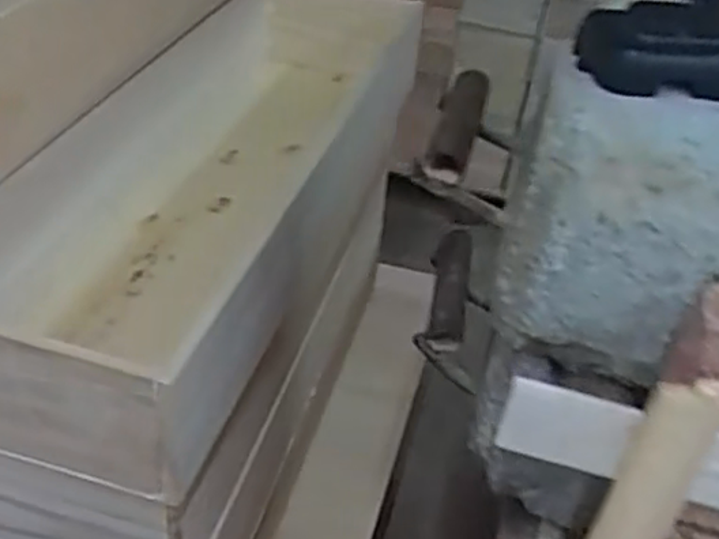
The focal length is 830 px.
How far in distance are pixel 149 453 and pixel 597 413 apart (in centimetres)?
21.6

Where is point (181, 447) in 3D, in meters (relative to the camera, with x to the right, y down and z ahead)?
(-0.086, 0.086, 0.404)

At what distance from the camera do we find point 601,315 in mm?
364

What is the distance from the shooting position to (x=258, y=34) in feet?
2.74

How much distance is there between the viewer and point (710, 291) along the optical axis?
0.34 meters

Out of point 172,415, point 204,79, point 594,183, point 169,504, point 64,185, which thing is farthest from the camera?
point 204,79

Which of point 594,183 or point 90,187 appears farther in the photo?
point 90,187

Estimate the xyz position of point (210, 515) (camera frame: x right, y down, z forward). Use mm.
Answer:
(-91, 150, 506)

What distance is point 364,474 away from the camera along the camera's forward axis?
777mm

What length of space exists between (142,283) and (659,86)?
367 millimetres

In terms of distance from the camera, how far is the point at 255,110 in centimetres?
79.9

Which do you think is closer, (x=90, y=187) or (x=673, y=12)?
(x=673, y=12)

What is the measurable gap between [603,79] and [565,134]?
0.109ft

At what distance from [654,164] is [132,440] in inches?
10.68

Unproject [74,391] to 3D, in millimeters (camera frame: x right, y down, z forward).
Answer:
(-136, 58, 397)

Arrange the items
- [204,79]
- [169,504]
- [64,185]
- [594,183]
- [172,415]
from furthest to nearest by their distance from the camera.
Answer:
[204,79]
[64,185]
[169,504]
[172,415]
[594,183]

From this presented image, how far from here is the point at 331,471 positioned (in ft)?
2.58

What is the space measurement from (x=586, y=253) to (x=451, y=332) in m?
0.15

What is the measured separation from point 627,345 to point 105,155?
0.40 m

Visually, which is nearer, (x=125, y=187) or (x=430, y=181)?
(x=430, y=181)

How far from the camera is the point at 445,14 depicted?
2.16 metres

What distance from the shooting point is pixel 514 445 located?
35.3 cm

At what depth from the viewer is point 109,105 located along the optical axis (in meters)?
0.60
